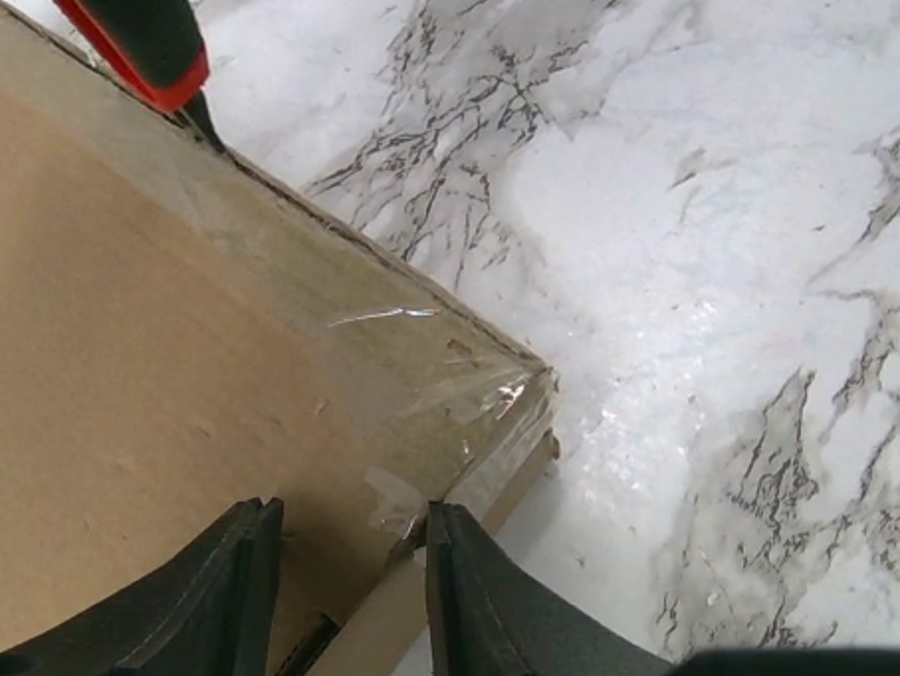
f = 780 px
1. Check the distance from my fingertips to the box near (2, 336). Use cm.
~9.8 cm
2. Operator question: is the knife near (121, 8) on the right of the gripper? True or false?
false
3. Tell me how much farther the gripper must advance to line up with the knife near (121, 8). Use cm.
~5.6 cm
